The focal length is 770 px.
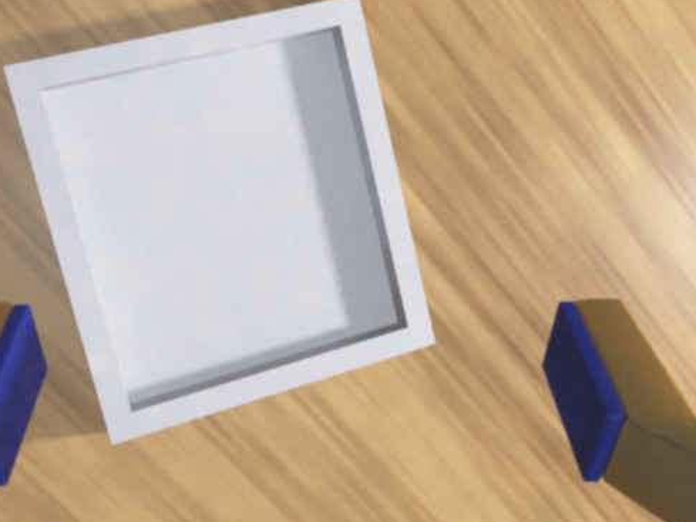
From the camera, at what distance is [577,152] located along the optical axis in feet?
0.85

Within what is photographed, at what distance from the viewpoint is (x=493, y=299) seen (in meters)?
0.26

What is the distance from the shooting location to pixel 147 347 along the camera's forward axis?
22.1 centimetres

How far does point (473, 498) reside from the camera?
0.857ft

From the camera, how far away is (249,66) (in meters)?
0.22

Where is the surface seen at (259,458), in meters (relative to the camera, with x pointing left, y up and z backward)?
(0.028, -0.061, -0.237)

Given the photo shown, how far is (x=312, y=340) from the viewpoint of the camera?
23.6 cm

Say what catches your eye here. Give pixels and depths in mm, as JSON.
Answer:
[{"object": "tray", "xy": [224, 211], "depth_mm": 223}]

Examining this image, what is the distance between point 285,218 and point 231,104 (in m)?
0.04

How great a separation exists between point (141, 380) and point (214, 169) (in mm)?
65

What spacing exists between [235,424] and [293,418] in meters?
0.02

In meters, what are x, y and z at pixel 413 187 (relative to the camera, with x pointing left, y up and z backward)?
(-0.021, 0.023, -0.244)

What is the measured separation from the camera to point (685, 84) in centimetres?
27.0

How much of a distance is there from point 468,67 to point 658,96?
0.232ft

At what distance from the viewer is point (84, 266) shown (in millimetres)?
205
